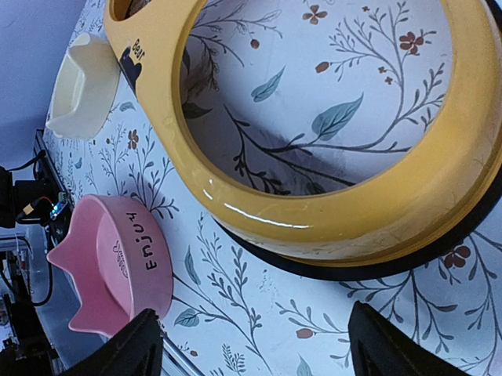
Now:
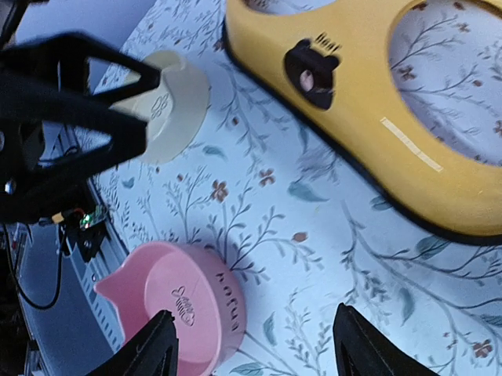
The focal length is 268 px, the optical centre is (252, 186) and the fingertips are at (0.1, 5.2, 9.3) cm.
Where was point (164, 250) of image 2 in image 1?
[97, 208]
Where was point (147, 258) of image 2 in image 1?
[89, 221]
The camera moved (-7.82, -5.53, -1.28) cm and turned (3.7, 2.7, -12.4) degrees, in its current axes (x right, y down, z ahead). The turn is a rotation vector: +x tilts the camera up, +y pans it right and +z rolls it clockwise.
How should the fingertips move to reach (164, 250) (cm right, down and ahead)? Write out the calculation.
Match in image 1: (97, 208)
Lens distortion: too large to triangulate
Estimated depth ≈ 22.3 cm
Right of the camera ≈ -7.8 cm
Down from the camera ≈ 5.6 cm
Offset = (right, down, depth) − fingertips = (-7.8, 5.6, 22.3) − (0.1, 5.2, 9.3) = (-7.9, 0.4, 13.0) cm
Would closing now pinch that exact spot? no
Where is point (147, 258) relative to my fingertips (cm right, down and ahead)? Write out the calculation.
Match in image 1: (89, 221)
Lens distortion: too large to triangulate
Estimated depth ≈ 23.0 cm
Right of the camera ≈ -9.7 cm
Down from the camera ≈ 6.7 cm
Offset = (right, down, depth) − fingertips = (-9.7, 6.7, 23.0) − (0.1, 5.2, 9.3) = (-9.8, 1.5, 13.7) cm
Would closing now pinch that exact spot? no
